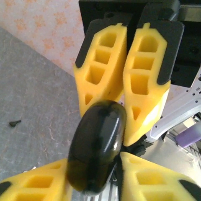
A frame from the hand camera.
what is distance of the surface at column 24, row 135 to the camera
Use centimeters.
around 40.8 cm
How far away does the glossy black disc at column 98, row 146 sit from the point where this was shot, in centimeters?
around 6.9 cm
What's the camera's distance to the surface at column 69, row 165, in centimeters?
around 7.0 cm
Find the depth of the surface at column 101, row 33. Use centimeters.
around 10.5 cm
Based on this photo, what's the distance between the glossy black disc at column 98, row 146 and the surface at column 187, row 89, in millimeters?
around 404 mm
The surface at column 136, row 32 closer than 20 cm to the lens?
yep
